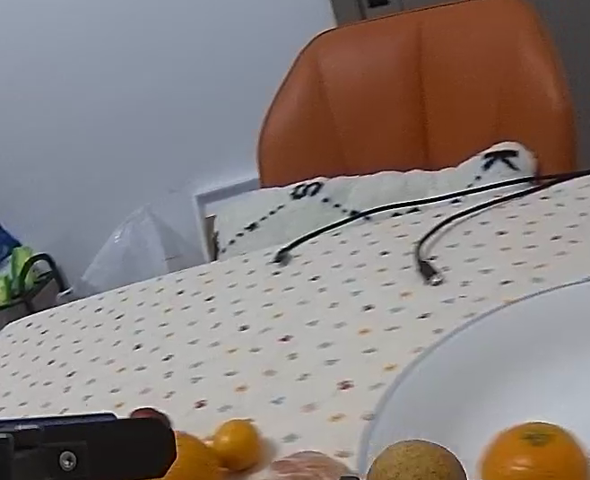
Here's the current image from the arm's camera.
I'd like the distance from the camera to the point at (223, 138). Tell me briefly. The depth at the point at (223, 138) is 183 cm.
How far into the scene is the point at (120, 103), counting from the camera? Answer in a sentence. From where the picture was taken, the point at (120, 103) is about 182 cm away.
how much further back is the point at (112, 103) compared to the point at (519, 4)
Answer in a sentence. The additional distance from the camera to the point at (112, 103), beyond the point at (519, 4), is 98 cm.
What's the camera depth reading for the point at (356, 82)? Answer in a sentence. The distance between the lens and the point at (356, 82) is 99 cm.
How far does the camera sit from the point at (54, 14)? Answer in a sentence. The z-distance from the camera to the point at (54, 14) is 176 cm.
